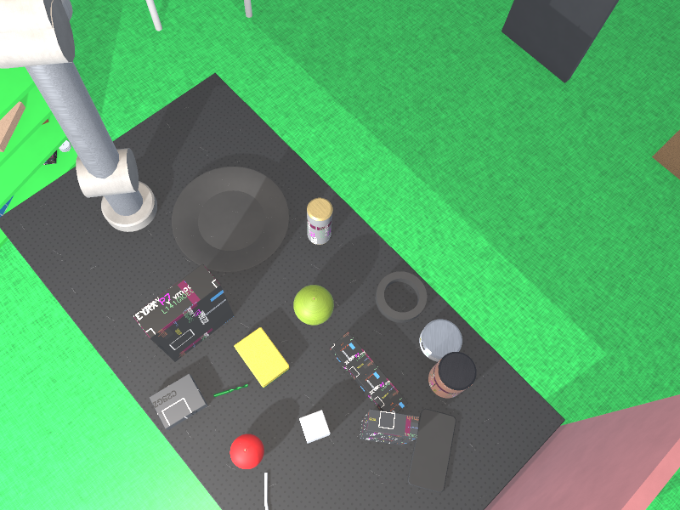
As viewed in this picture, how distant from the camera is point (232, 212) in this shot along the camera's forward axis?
4.431 ft

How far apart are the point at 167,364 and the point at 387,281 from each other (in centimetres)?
48.8

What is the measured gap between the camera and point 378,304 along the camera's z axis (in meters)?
1.27

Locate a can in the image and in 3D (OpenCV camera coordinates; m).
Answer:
(452,375), at (0.213, 0.228, 1.130)

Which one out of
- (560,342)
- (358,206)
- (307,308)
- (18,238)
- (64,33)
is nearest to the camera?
(64,33)

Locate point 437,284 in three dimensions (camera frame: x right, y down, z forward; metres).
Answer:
(0.347, 0.105, 2.126)

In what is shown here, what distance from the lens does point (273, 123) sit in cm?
234.3

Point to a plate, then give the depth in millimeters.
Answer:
(229, 218), 1345 millimeters

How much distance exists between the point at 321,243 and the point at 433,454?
49.8 centimetres

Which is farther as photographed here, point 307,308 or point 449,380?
point 307,308

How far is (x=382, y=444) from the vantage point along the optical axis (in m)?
1.18

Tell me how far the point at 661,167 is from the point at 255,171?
176.2 centimetres

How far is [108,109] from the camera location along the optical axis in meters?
2.33

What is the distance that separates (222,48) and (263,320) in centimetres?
159.0

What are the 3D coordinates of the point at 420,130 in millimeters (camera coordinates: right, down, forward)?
(318, -493, 2361)

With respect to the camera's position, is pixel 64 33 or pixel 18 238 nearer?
pixel 64 33

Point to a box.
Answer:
[389, 427]

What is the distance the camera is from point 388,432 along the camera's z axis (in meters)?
1.01

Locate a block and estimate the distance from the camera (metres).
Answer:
(314, 426), 1.146 metres

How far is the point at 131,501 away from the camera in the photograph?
5.980 ft

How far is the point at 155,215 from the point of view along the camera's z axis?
1.34 metres
